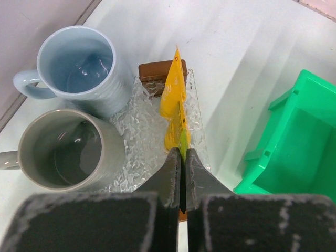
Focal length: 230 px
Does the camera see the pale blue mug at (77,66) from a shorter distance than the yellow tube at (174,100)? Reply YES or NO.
NO
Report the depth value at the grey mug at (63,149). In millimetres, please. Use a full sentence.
The distance between the lens and the grey mug at (63,149) is 329 millimetres.
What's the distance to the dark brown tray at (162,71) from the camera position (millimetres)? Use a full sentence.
The dark brown tray at (162,71) appears at a camera distance of 279 millimetres.
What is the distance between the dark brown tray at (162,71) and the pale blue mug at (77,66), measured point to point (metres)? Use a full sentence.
From the dark brown tray at (162,71) to the pale blue mug at (77,66) it is 0.14 metres.
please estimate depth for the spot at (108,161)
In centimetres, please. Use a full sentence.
Along the camera's viewing axis, the spot at (108,161) is 27 centimetres out.
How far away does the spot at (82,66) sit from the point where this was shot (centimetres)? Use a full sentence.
The spot at (82,66) lies at roughly 35 centimetres from the camera.
